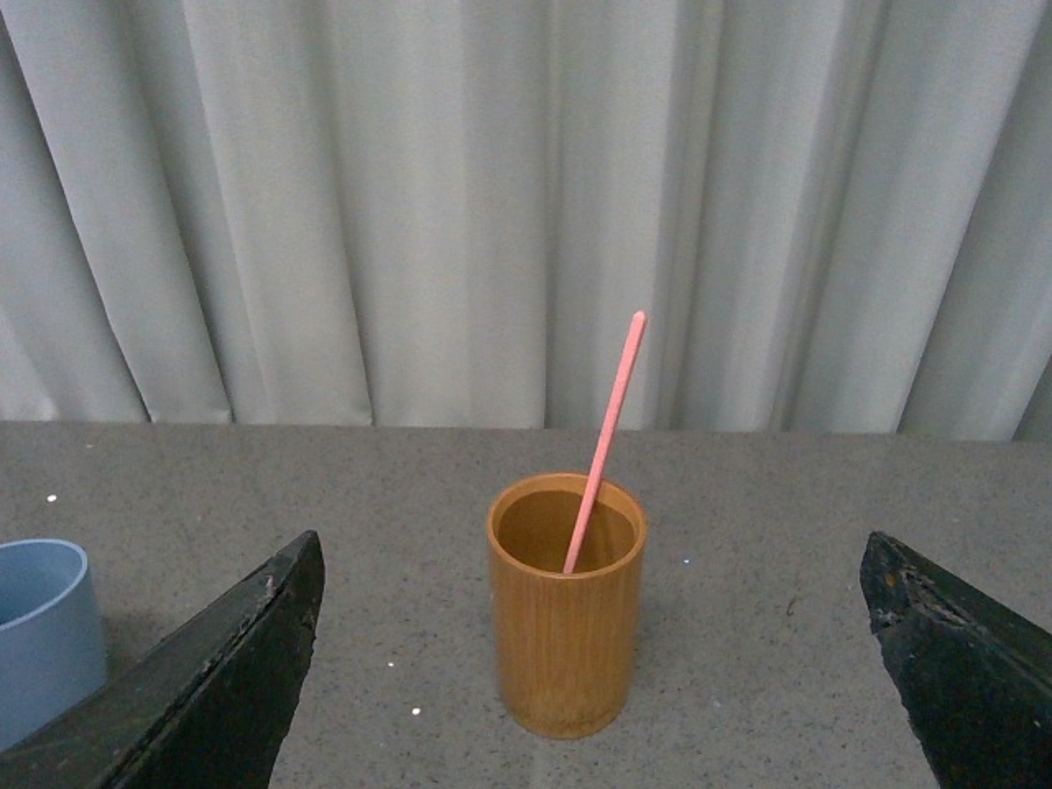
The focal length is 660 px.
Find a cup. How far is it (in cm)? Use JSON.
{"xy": [564, 628], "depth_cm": 32.2}
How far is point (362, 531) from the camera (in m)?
0.52
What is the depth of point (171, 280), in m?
0.57
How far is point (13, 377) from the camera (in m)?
0.64
